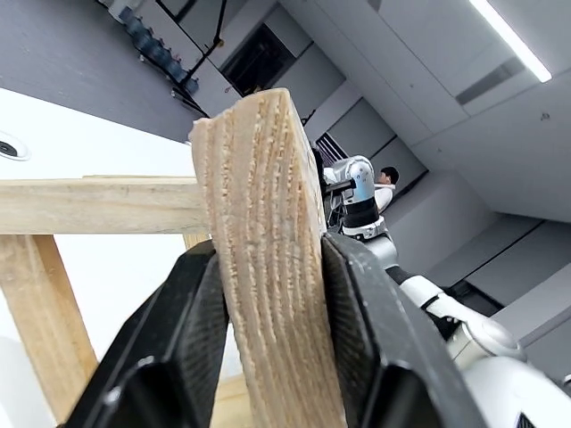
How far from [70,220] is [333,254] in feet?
0.445

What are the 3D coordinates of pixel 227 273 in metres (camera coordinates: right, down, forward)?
(-0.016, 0.013, 0.077)

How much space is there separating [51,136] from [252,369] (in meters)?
0.538

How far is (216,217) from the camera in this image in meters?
0.080

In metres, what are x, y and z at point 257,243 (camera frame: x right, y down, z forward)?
(-0.008, 0.005, 0.077)

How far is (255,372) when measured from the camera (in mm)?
79

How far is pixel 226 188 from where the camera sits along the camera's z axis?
8.0 centimetres

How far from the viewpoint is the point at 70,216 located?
134 mm

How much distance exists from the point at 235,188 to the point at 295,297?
3.6cm

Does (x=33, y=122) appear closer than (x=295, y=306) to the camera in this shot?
No

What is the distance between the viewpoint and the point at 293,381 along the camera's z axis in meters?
0.079

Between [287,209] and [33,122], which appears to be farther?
[33,122]

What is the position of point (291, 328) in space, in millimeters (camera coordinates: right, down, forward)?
(2, 29, 77)

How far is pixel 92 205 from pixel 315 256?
0.117m

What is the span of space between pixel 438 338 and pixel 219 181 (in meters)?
0.073

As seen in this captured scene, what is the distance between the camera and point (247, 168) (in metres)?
0.079

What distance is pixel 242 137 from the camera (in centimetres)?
7.6

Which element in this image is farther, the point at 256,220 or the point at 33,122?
the point at 33,122

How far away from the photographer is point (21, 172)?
0.343m

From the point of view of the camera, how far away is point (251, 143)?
0.076 m

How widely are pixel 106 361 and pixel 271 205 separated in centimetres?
5.5
